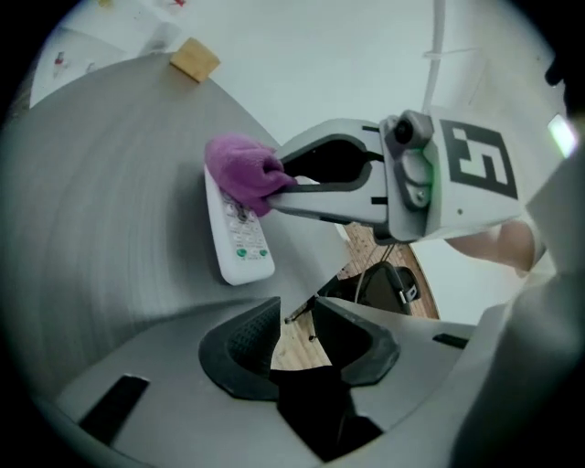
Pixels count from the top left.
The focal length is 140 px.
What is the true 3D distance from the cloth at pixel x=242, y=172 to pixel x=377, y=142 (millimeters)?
Estimated: 128 millimeters.
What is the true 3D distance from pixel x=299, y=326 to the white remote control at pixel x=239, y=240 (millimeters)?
Estimated: 1388 millimeters.
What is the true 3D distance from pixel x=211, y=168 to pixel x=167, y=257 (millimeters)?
Estimated: 83 millimeters.
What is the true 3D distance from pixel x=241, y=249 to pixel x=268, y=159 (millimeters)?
Estimated: 73 millimeters.
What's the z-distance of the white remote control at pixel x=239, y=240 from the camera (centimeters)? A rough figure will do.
Depth: 10 centimeters.
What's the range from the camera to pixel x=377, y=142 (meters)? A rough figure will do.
It's roughly 0.11 meters from the lens.
